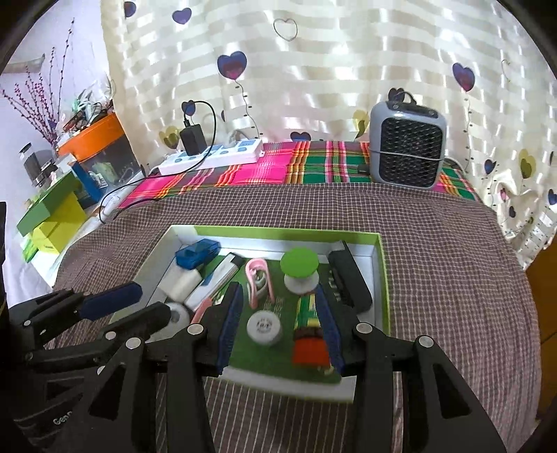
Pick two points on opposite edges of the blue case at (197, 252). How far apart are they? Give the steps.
Real size ≈ 2.7 cm
Endpoints: (193, 242), (203, 265)
Apparent size = √((203 − 193)² + (265 − 242)²) = 25 px
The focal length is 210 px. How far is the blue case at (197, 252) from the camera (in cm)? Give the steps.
Depth = focal length × real size ÷ apparent size = 210 × 2.7 ÷ 25 = 22.7 cm
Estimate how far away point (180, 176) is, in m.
0.432
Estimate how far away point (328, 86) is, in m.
0.341
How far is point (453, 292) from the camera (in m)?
0.157
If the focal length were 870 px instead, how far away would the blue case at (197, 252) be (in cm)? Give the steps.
Depth = focal length × real size ÷ apparent size = 870 × 2.7 ÷ 25 = 94.0 cm
